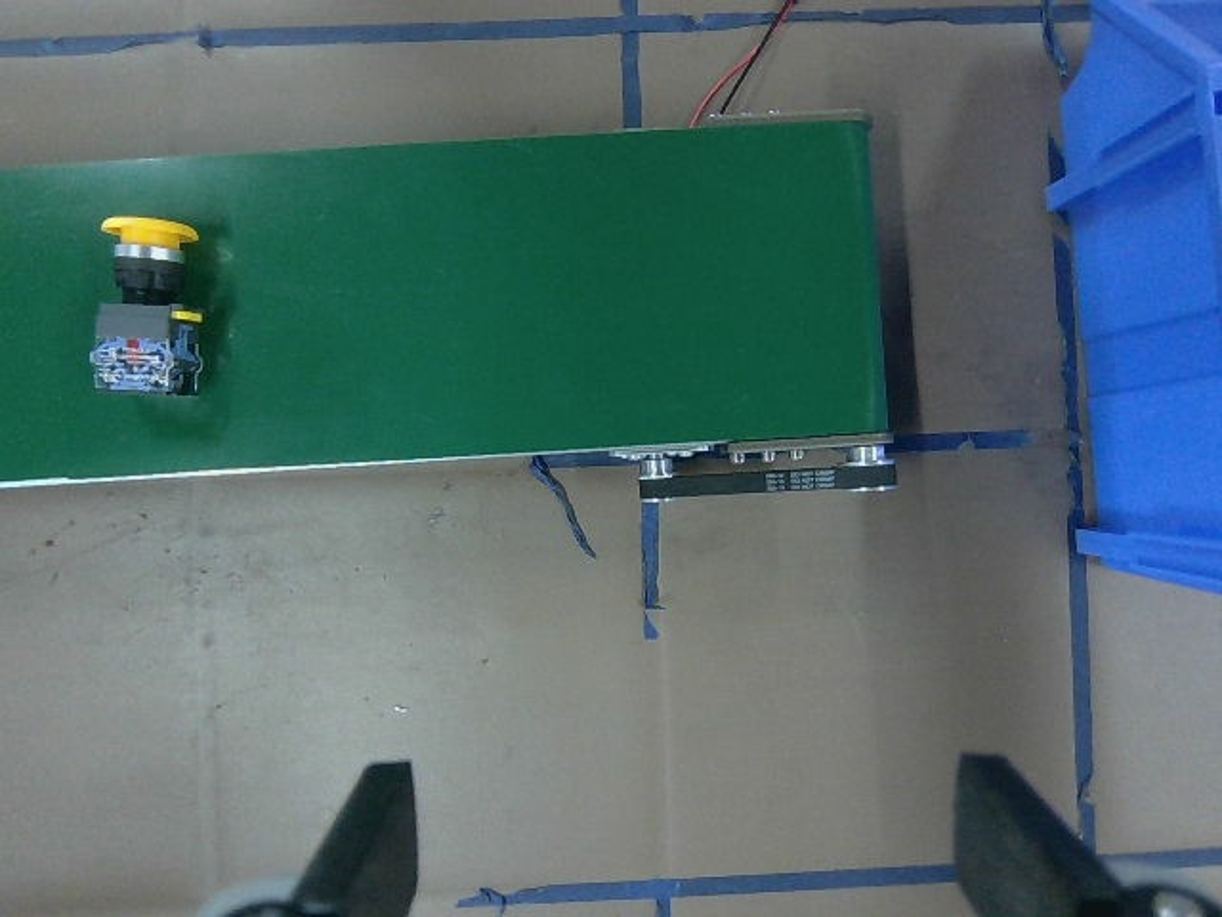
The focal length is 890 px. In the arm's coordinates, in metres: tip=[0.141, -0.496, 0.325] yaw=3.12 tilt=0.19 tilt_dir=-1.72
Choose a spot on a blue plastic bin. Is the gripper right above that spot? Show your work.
Blue plastic bin: pixel (1138, 195)
Spot straight below the gripper: (626, 607)
Offset right in the picture ≈ 0.247 m
Offset up in the picture ≈ 0.198 m
Picture right, in the arm's axes = (cos(yaw), sin(yaw)) = (cos(3.12), sin(3.12)) = (-1.000, 0.022)
Picture up, in the arm's axes = (-sin(yaw), cos(yaw)) = (-0.022, -1.000)
Move = offset right * picture right + offset up * picture up = 0.247 * (-1.000, 0.022) + 0.198 * (-0.022, -1.000) = (-0.251, -0.193) m
New position = tip + move = (0.141, -0.496) + (-0.251, -0.193) = (-0.110, -0.689) m
Distance to move = sqrt((-0.251)^2 + (-0.193)^2) = 0.317 m
Lined up (within 0.02 m)? 0.317 >= 0.02, so no
